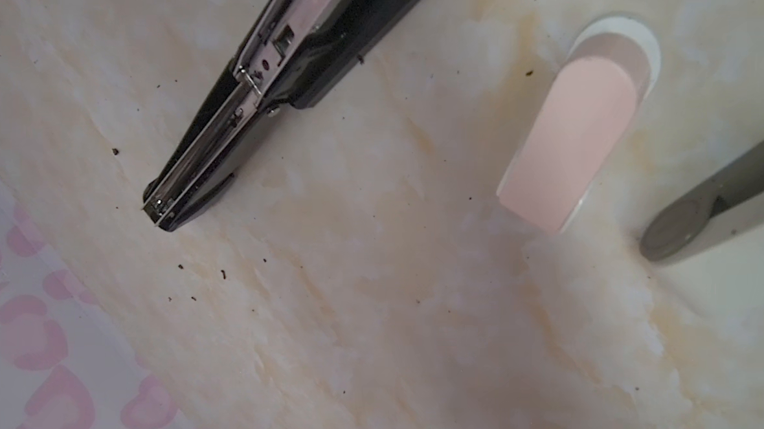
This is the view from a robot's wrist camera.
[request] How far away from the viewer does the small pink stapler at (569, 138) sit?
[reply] 0.118 metres.
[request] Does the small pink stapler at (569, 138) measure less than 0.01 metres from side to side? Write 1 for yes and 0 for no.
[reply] 0
